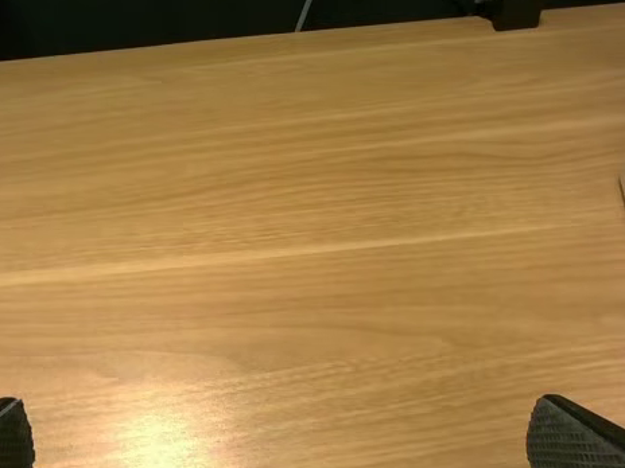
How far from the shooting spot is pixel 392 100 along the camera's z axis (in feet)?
1.49

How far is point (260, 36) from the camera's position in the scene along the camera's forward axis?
57.4cm

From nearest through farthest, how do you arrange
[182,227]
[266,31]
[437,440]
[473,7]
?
[437,440], [182,227], [473,7], [266,31]

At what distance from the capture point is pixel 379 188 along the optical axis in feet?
1.18

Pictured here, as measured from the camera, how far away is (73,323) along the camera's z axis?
0.901 feet

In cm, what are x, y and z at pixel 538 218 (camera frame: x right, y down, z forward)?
(13.7, -0.9, 33.2)

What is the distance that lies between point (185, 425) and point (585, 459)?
192 millimetres

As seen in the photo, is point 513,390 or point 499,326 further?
point 499,326

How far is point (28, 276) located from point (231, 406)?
0.517 feet

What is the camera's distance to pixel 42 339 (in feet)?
0.88

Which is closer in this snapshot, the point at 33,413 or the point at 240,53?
the point at 33,413

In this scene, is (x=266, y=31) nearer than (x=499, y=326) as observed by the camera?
No

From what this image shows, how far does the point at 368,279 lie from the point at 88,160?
0.795 feet

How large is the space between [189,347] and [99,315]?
5.8 cm

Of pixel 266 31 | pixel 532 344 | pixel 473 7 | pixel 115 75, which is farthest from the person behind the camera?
pixel 266 31

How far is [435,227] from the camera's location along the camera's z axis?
32.8cm

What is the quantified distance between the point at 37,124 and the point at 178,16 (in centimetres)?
25.4

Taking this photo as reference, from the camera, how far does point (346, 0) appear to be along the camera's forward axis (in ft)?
2.11

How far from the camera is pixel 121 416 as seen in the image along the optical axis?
0.23m

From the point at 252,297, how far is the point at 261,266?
2.4 centimetres

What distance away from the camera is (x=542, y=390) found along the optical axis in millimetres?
241

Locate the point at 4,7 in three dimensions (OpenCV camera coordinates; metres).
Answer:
(-0.353, -0.261, 0.581)

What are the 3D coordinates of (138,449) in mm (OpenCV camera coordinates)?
(-75, 94, 220)
